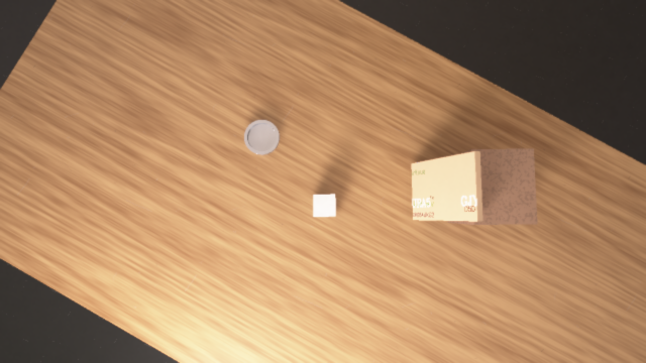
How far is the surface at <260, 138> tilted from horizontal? 0°
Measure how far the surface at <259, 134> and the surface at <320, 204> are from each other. 5.6 in
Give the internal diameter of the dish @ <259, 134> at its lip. 1.7 in
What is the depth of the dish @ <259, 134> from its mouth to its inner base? 0.3 in
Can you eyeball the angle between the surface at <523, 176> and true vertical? 90°
